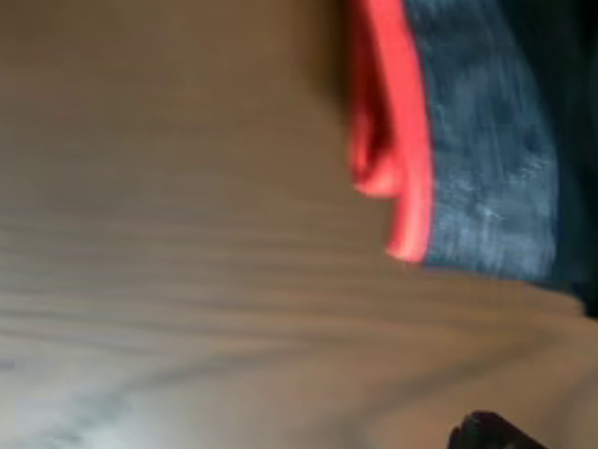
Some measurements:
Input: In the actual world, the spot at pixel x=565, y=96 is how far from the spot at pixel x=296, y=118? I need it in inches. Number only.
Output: 3.6
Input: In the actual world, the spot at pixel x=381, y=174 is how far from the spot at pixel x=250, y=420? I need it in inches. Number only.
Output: 4.2
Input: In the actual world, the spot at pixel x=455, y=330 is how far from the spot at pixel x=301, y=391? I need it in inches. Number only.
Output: 2.7
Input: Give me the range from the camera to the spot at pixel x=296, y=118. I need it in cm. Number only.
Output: 29.0
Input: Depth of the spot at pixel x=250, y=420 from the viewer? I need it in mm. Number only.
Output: 307
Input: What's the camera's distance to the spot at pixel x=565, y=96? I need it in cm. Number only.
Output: 27.3
